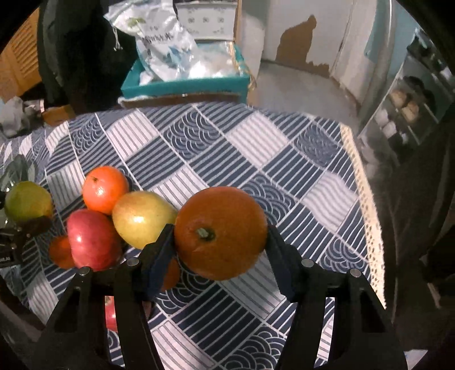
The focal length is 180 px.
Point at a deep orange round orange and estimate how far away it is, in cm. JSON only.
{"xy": [220, 232], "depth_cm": 9.4}
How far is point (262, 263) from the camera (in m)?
0.19
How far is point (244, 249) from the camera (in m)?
0.10
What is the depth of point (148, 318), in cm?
14.1
